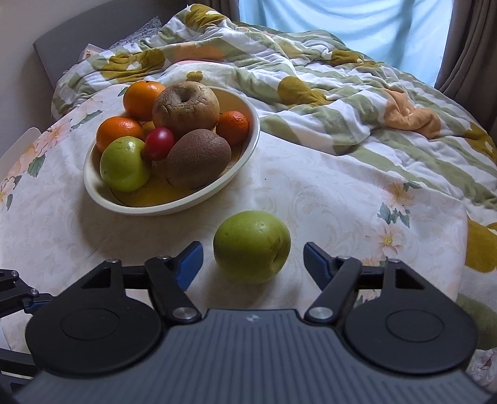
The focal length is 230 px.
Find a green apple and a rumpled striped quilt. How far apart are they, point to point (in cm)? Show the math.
Green apple: pixel (252, 246), depth ~ 11.8 cm
Rumpled striped quilt: pixel (311, 93), depth ~ 56.0 cm
Gap in the image plane ~ 32.5 cm
Depth gap = 56.0 - 11.8 = 44.2 cm
Straight-line distance = sqrt(gap in the image plane**2 + depth gap**2) = sqrt(32.5**2 + 44.2**2) = 54.9 cm
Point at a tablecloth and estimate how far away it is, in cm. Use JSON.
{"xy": [326, 202], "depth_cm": 19.8}
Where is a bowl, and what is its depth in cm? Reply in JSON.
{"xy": [248, 149], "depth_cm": 19.3}
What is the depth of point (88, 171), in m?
0.194
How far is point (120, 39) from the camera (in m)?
0.988
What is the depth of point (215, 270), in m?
0.167
